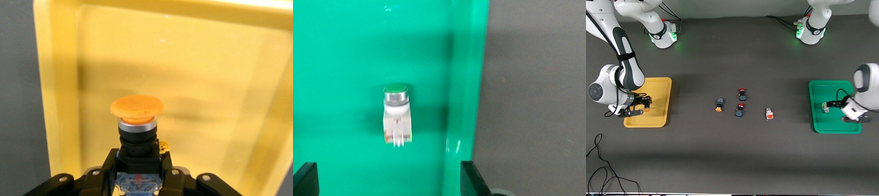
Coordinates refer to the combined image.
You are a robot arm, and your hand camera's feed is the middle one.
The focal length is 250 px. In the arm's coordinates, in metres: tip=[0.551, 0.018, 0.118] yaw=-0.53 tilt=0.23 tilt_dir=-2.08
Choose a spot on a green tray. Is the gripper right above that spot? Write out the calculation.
Green tray: at (473, 25)
Spot straight below the gripper: (395, 113)
Offset right in the image ≈ 0.078 m
Offset up in the image ≈ 0.090 m
Image right, in the arm's axes = (cos(yaw), sin(yaw)) = (cos(-0.53), sin(-0.53)) = (0.863, -0.506)
Image up, in the arm's axes = (-sin(yaw), cos(yaw)) = (0.506, 0.863)
Move = offset right × image right + offset up × image up = 0.078 × (0.863, -0.506) + 0.090 × (0.506, 0.863) = (0.113, 0.038) m
Goal = tip + move = (0.551, 0.018) + (0.113, 0.038) = (0.664, 0.056) m
Distance to move = √(0.113² + 0.038²) = 0.119 m
Lined up (within 0.02 m)? 0.119 ≥ 0.02, so no
